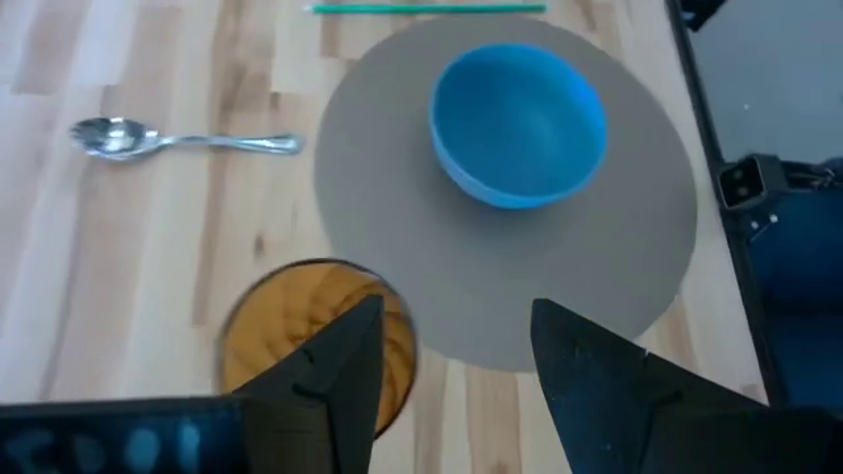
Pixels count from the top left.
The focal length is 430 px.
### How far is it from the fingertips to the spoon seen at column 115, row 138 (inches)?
I'd put it at 14.9 in.

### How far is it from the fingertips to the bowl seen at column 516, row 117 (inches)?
I'd put it at 13.6 in.

